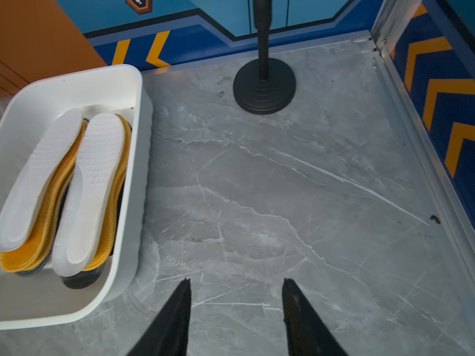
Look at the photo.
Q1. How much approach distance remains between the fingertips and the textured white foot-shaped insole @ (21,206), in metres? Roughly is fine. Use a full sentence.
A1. The fingertips would draw even with the textured white foot-shaped insole @ (21,206) after a forward move of 0.18 metres.

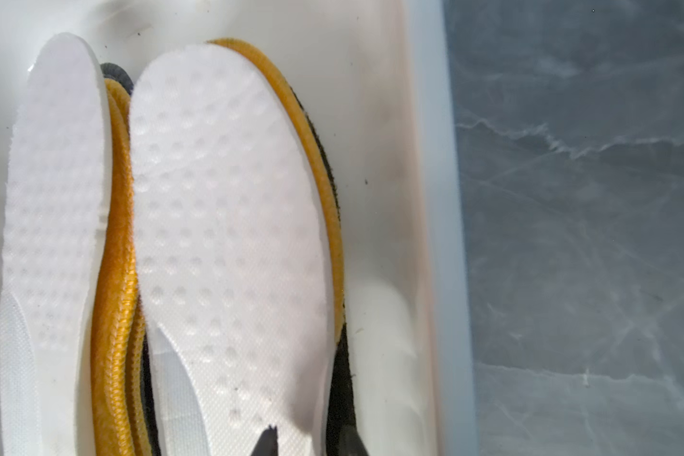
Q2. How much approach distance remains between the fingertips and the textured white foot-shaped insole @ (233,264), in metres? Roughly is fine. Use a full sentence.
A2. The fingertips would draw even with the textured white foot-shaped insole @ (233,264) after a forward move of 0.04 metres.

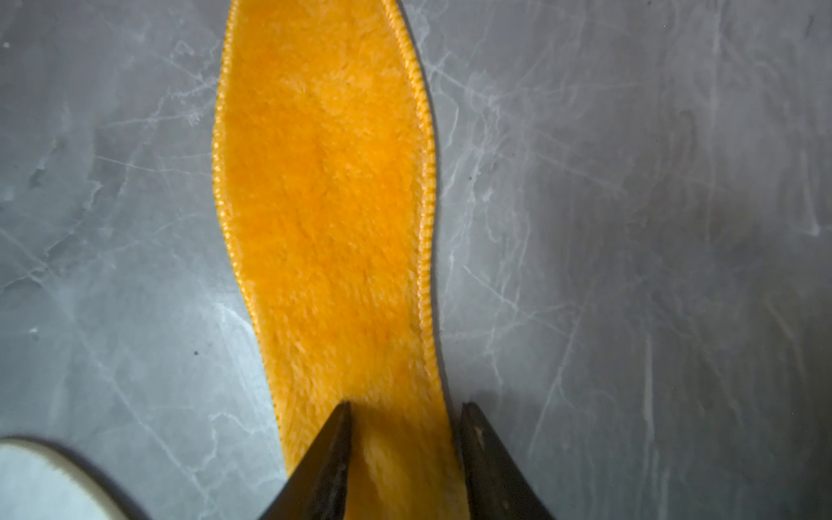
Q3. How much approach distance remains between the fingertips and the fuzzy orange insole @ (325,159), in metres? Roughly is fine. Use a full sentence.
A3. The fingertips would draw even with the fuzzy orange insole @ (325,159) after a forward move of 0.05 metres.

